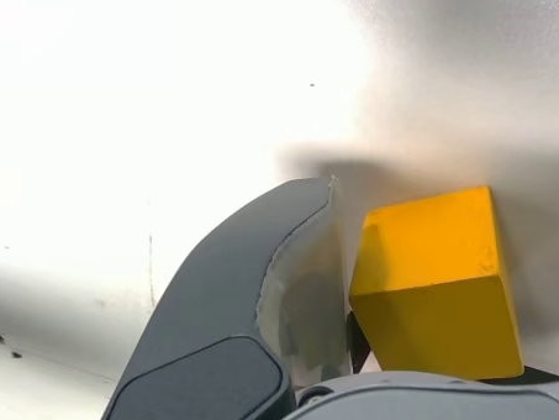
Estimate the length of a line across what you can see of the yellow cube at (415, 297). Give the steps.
True size ≈ 3.8 cm
Edges: (354, 310), (506, 279)
Apparent size = sqrt((506 - 354)^2 + (310 - 279)^2) = 155 px
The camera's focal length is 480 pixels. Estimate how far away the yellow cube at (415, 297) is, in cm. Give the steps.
Distance = focal length * true size / apparent size = 480 * 3.8 / 155 = 11.8 cm
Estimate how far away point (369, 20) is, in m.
0.123
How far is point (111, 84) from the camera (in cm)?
14.8
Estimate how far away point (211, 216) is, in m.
0.174
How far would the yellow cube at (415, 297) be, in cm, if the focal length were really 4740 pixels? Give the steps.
Distance = focal length * true size / apparent size = 4740 * 3.8 / 155 = 116.2 cm
